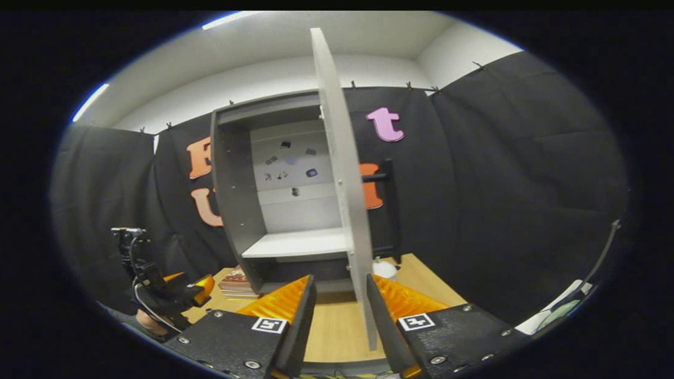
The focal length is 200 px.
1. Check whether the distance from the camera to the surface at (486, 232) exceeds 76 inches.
No
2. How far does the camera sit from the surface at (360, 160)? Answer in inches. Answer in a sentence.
Its depth is about 44.2 inches.
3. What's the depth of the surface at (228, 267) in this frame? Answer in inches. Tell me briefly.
45.0 inches from the camera.
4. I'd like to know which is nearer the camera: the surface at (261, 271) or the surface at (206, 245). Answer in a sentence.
It looks like the surface at (261, 271) is nearer.
